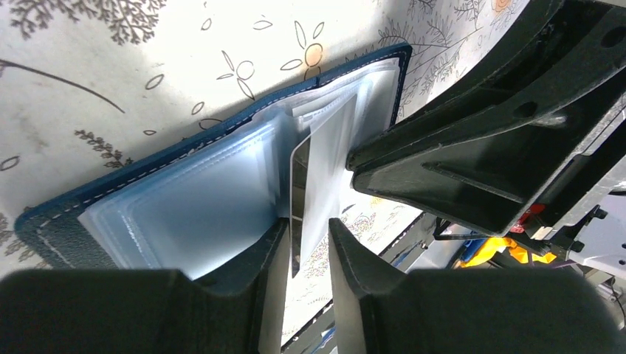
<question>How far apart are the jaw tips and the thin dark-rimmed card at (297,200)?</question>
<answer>Approximately 17 millimetres.</answer>
